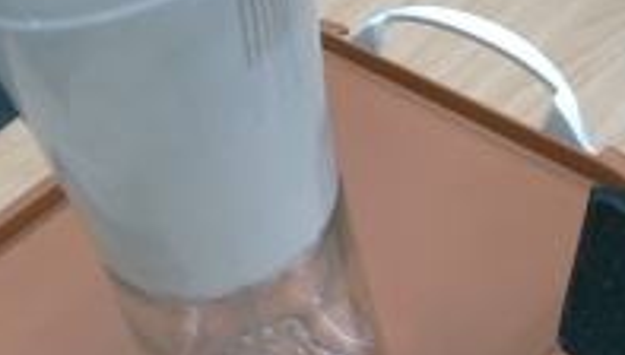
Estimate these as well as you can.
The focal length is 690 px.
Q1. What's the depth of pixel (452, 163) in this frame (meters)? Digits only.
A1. 0.250

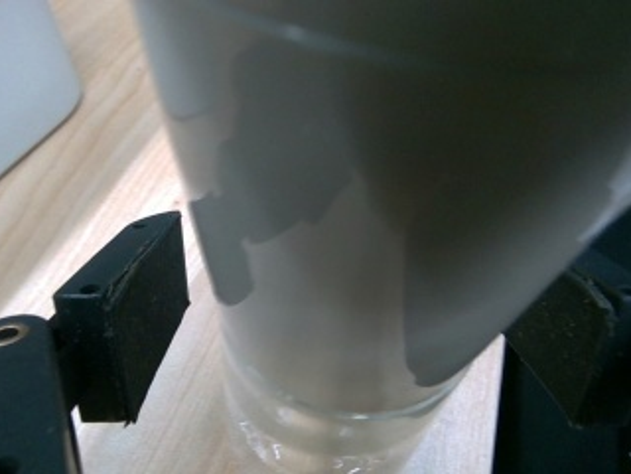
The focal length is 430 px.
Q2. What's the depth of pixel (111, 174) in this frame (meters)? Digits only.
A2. 0.218

